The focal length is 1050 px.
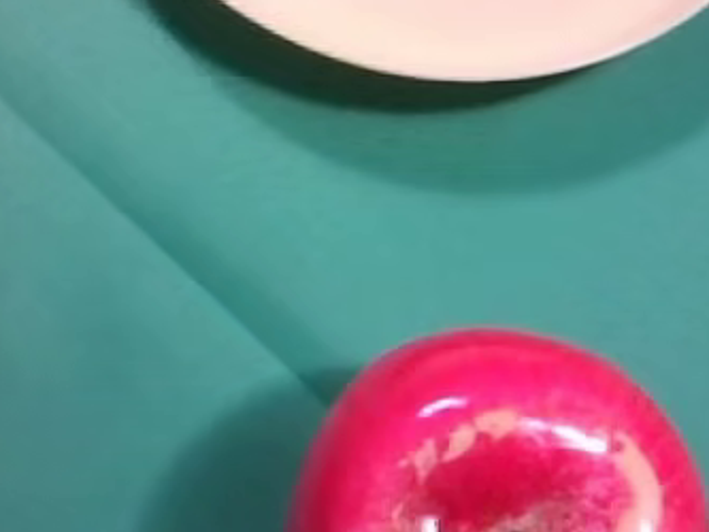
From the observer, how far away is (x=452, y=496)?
170 millimetres

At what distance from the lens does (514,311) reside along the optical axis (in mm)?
248

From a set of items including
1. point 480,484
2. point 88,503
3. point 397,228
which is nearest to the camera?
point 480,484

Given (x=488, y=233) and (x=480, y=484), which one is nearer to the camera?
(x=480, y=484)

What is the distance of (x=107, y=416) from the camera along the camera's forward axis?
0.770ft

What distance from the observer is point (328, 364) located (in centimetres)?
24.1

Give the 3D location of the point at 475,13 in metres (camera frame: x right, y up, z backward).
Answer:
(0.030, 0.062, -0.259)

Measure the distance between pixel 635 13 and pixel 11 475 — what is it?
0.182m

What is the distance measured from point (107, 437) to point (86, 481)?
11mm

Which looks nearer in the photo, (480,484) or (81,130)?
(480,484)

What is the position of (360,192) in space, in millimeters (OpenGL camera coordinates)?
(2, 18, -252)

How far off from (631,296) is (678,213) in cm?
2.4

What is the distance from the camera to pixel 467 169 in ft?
0.837

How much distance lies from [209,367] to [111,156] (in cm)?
5.6

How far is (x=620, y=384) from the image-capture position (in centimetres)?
18.3

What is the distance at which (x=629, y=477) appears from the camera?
0.172 m

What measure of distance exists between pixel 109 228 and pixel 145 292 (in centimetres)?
1.8

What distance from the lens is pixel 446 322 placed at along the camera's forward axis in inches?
9.67

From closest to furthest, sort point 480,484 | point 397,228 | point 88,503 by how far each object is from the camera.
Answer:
point 480,484 → point 88,503 → point 397,228

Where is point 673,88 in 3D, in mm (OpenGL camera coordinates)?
(79, 44, -264)

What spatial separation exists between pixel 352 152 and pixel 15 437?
0.334ft

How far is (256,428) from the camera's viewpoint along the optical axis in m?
0.237

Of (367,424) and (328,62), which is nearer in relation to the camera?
(367,424)
